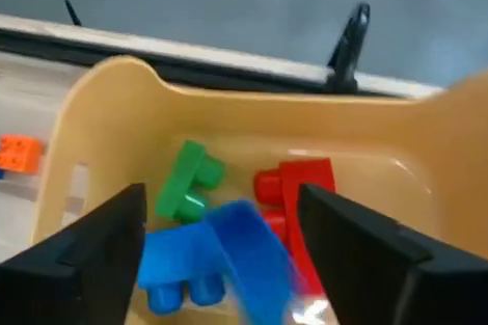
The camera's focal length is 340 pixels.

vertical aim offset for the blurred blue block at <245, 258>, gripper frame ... 3.3 in down
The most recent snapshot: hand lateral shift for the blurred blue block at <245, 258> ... 0.8 in right
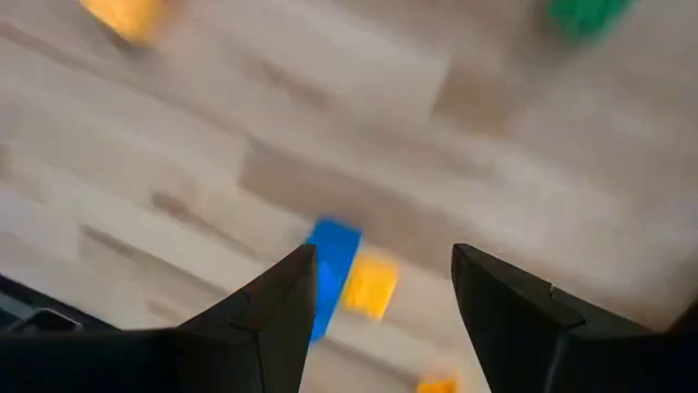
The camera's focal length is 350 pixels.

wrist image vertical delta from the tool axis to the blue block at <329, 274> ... 2.3 in down
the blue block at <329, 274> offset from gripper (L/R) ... 1.0 in left
